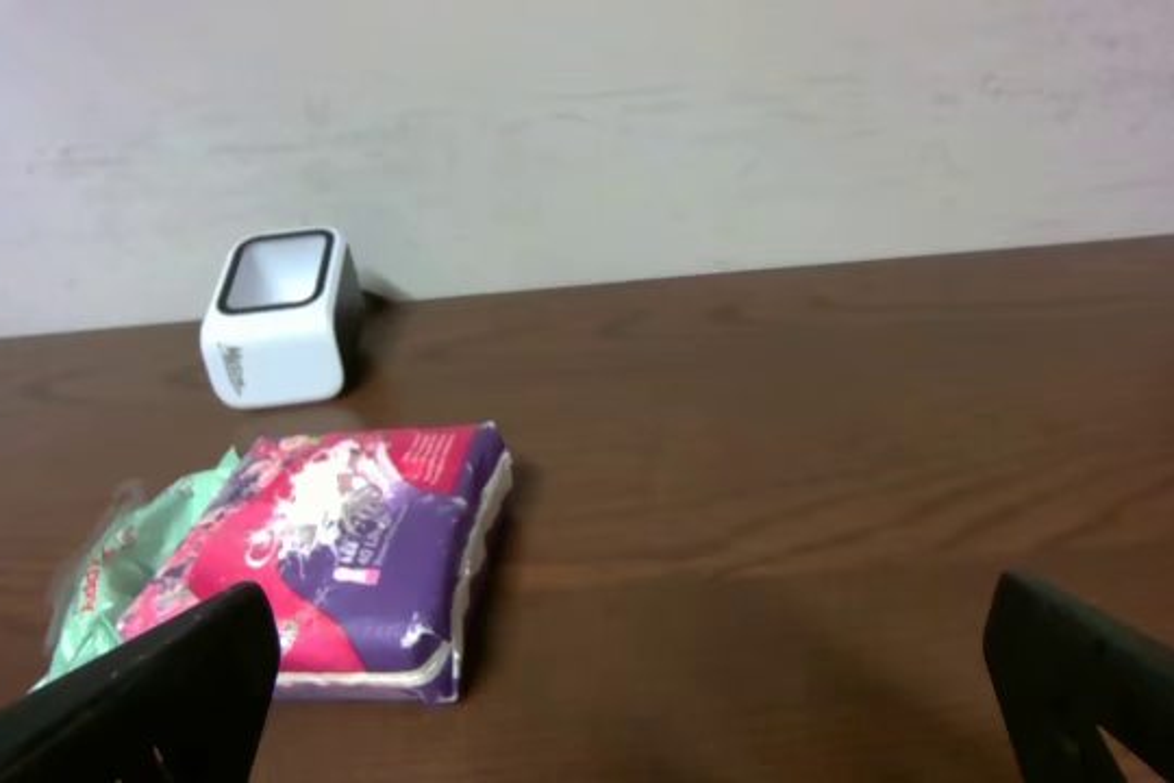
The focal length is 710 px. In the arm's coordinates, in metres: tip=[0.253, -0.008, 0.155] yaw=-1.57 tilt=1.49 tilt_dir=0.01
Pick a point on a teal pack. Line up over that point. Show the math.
Teal pack: pixel (135, 544)
Going straight down, the gripper lands: below the picture
Gap right in the picture ≈ -0.215 m
Gap up in the picture ≈ 0.153 m
Picture right, in the arm's axes = (cos(yaw), sin(yaw)) = (cos(-1.57), sin(-1.57)) = (0.001, -1.000)
Picture up, in the arm's axes = (-sin(yaw), cos(yaw)) = (1.000, 0.001)
Move = gap right * picture right + gap up * picture up = -0.215 * (0.001, -1.000) + 0.153 * (1.000, 0.001) = (0.153, 0.215) m
New position = tip + move = (0.253, -0.008) + (0.153, 0.215) = (0.406, 0.207) m
Length of the move = sqrt(0.153^2 + 0.215^2) = 0.264 m
Already lined up (within 0.02 m)? 0.264 >= 0.02, so no
